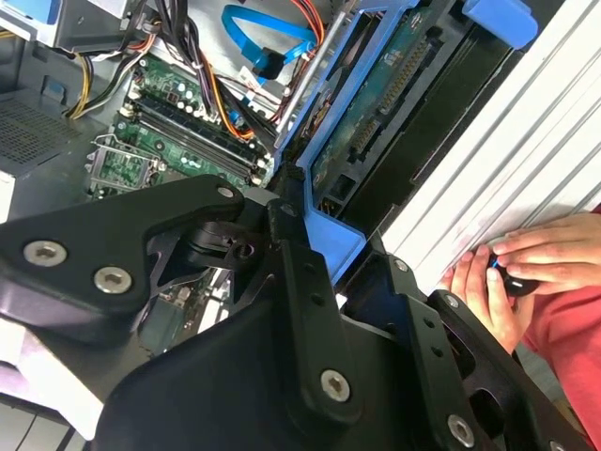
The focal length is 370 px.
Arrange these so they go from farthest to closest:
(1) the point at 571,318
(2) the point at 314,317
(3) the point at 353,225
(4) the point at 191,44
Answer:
(1) the point at 571,318 > (4) the point at 191,44 > (3) the point at 353,225 > (2) the point at 314,317

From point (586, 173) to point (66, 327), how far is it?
0.53m

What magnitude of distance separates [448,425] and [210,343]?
0.04 m

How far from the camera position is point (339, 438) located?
6.0cm

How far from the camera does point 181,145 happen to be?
1.319 ft

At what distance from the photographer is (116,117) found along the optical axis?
39.8 cm

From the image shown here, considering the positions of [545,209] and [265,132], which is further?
[545,209]

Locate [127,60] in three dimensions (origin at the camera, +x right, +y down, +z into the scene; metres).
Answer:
(-0.167, -0.159, 0.361)

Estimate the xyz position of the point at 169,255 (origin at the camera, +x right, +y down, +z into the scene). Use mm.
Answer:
(-34, 8, 98)

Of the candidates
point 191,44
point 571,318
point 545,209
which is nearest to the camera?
point 191,44

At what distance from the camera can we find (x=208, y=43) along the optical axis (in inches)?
14.74

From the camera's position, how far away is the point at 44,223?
0.224ft

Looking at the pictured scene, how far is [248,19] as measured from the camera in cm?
25.8

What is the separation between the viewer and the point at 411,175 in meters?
0.12

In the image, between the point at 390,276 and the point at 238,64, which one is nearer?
the point at 390,276

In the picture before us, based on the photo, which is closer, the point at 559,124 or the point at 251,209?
the point at 251,209

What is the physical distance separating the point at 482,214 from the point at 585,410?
15.26 inches

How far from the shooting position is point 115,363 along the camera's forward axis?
0.209 feet

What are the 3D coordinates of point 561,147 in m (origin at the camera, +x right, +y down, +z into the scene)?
(0.297, -0.087, 0.417)

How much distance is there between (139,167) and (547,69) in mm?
449

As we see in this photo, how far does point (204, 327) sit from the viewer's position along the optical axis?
463mm

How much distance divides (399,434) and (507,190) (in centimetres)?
44.9

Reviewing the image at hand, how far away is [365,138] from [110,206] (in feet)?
0.26
